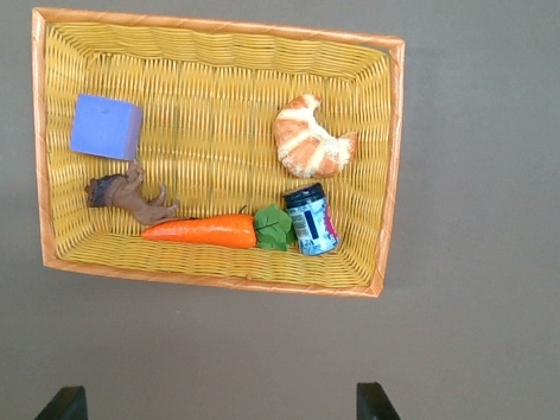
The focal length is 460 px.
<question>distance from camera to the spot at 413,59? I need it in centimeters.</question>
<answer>The spot at 413,59 sits about 55.5 cm away.</answer>
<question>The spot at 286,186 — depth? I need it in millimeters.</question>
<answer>Close to 564 mm.</answer>
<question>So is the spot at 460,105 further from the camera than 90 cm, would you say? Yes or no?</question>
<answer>No</answer>
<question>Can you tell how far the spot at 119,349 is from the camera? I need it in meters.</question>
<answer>Depth: 0.584 m.</answer>
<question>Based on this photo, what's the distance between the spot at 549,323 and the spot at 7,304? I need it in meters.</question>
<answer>Roughly 0.706 m.</answer>
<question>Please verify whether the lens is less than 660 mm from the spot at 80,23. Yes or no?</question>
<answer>Yes</answer>
